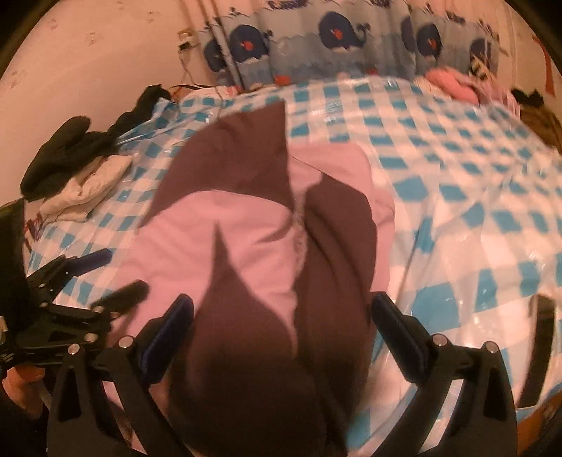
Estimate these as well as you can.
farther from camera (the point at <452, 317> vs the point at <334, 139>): the point at <334, 139>
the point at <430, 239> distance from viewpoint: 22 centimeters
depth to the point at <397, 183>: 32 centimeters
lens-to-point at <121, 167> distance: 53 centimeters
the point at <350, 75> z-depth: 82 centimeters
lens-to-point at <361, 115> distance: 54 centimeters
